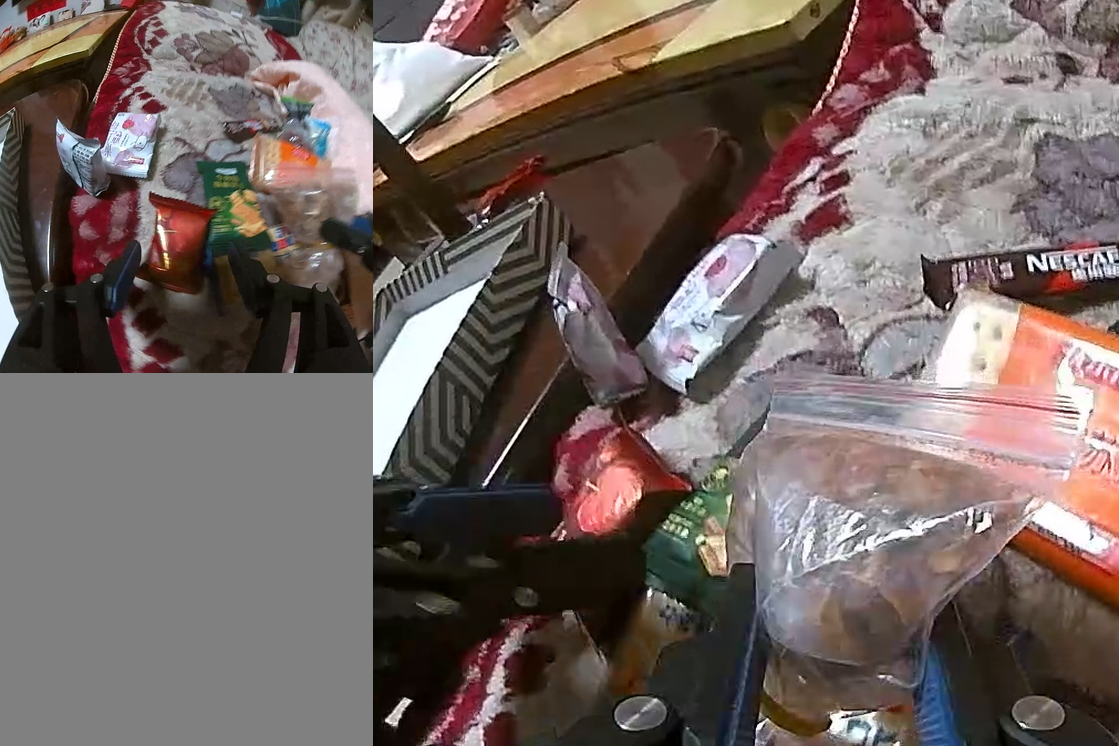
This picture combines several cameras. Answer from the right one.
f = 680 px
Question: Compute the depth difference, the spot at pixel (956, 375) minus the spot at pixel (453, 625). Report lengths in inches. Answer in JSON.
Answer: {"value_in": 2.1}

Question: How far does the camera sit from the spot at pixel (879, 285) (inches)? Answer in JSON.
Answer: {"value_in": 10.5}

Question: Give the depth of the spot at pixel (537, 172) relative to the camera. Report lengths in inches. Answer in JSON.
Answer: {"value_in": 23.6}

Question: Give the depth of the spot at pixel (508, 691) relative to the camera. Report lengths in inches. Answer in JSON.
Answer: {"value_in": 9.3}

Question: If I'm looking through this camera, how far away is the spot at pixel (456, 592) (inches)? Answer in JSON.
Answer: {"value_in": 5.7}

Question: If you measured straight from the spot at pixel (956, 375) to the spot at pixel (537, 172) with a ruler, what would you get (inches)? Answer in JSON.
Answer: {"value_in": 20.6}

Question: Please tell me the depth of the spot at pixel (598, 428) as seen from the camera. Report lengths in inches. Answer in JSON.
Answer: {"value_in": 12.1}

